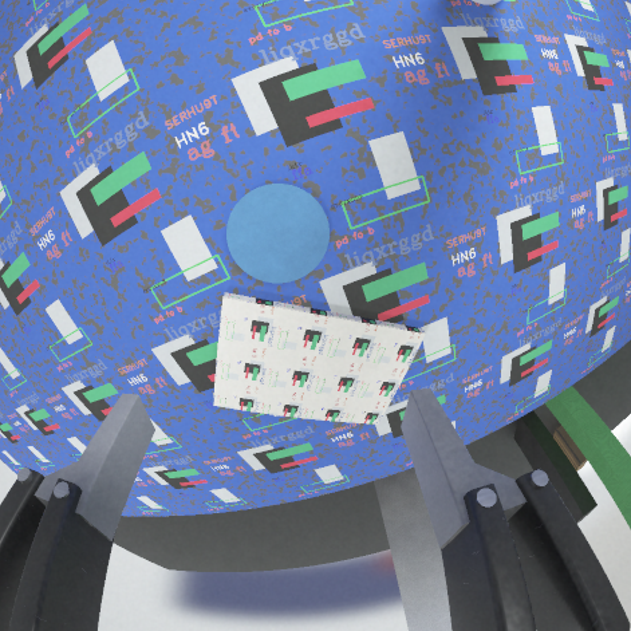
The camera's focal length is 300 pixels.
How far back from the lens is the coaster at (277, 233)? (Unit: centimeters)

27.4

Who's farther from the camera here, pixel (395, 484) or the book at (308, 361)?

pixel (395, 484)

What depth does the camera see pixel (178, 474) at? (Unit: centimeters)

46.1

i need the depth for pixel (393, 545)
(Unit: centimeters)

129.0

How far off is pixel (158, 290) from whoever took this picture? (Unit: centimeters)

29.1

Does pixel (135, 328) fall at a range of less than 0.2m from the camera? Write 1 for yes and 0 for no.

0

